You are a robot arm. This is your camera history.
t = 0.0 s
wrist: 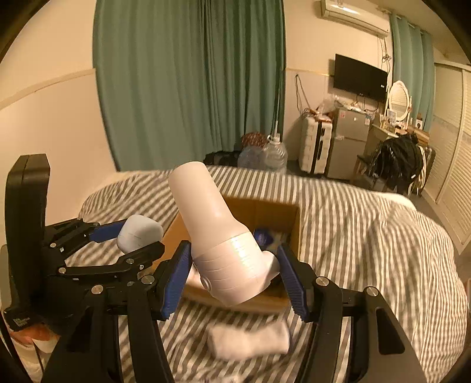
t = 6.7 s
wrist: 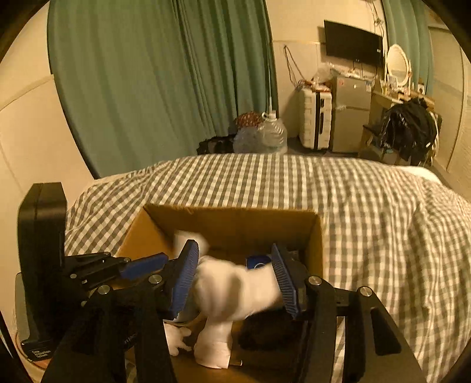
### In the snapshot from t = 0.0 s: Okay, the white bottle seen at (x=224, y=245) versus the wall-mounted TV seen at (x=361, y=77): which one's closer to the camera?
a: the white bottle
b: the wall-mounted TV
a: the white bottle

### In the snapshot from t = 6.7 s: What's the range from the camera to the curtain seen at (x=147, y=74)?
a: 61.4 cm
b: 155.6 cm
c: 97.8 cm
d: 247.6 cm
c: 97.8 cm

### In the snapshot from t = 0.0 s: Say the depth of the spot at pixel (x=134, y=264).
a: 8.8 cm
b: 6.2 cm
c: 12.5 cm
c: 12.5 cm

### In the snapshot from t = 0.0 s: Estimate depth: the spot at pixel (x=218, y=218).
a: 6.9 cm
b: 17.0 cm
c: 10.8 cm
c: 10.8 cm

